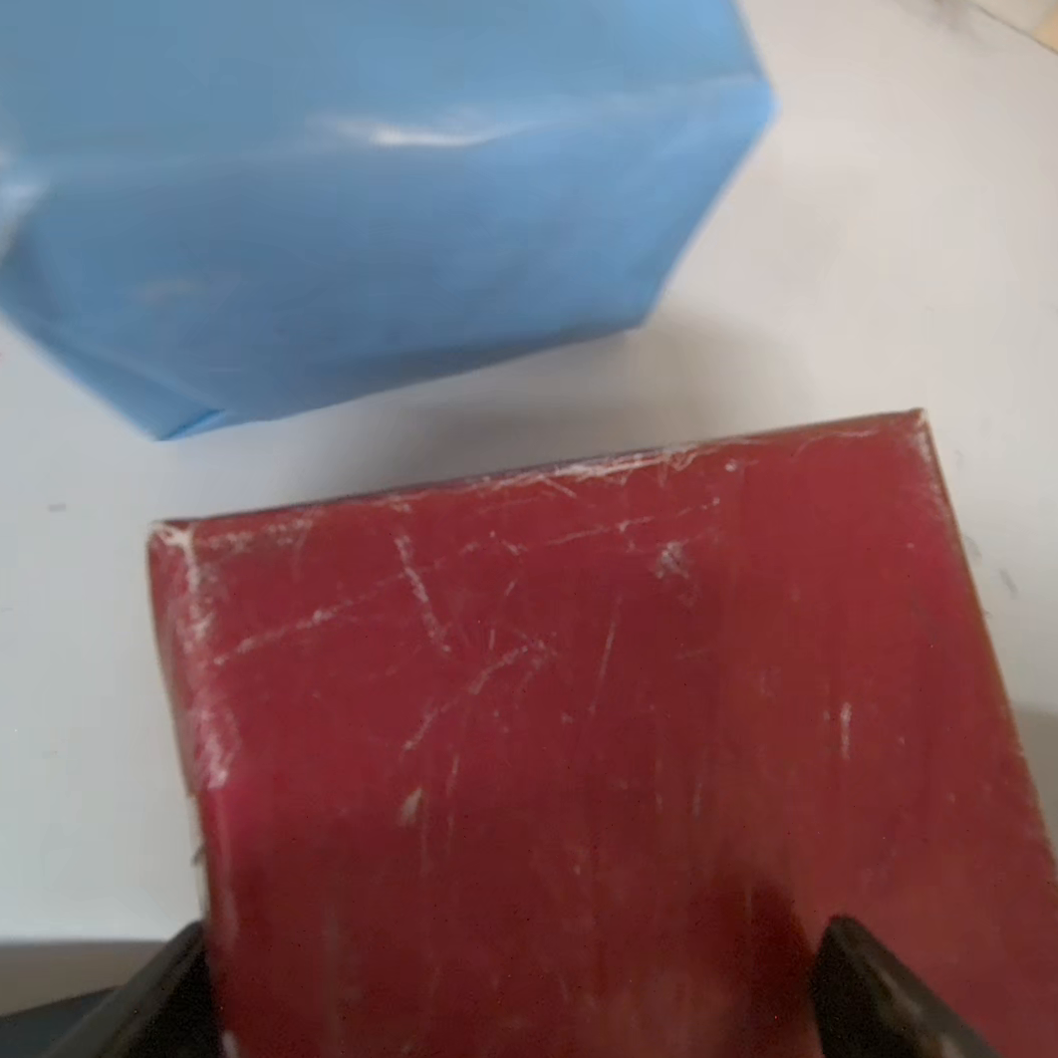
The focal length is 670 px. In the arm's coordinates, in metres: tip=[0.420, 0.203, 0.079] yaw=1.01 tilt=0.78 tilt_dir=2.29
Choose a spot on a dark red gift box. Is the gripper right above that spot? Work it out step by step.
Dark red gift box: pixel (576, 772)
Going straight down, the gripper lands at: (515, 961)
Offset right in the image ≈ 0.004 m
Offset up in the image ≈ 0.024 m
Image right, in the arm's axes = (cos(yaw), sin(yaw)) = (cos(1.01), sin(1.01)) = (0.532, 0.847)
Image up, in the arm's axes = (-sin(yaw), cos(yaw)) = (-0.847, 0.532)
Move = offset right · image right + offset up · image up = 0.004 · (0.532, 0.847) + 0.024 · (-0.847, 0.532) = (-0.018, 0.016) m
Target = tip + move = (0.420, 0.203) + (-0.018, 0.016) = (0.402, 0.219) m
Distance to move = √((-0.018)² + 0.016²) = 0.024 m
Lined up (within 0.02 m)? 0.024 ≥ 0.02, so no
